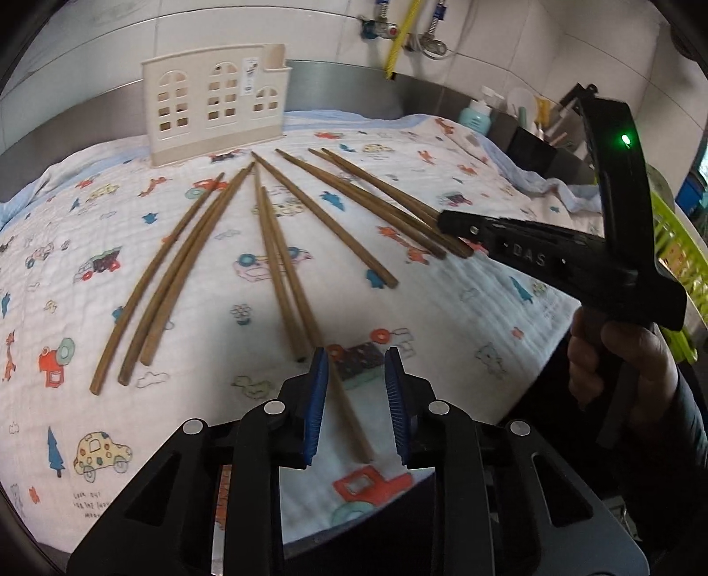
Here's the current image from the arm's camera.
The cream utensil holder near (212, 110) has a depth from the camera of 9.5 in.
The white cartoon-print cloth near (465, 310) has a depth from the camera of 7.6 in.
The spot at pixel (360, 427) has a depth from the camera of 4.9 in.
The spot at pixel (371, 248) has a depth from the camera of 8.5 in.
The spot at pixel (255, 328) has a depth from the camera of 5.9 in.
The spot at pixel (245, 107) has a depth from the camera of 10.5 in.
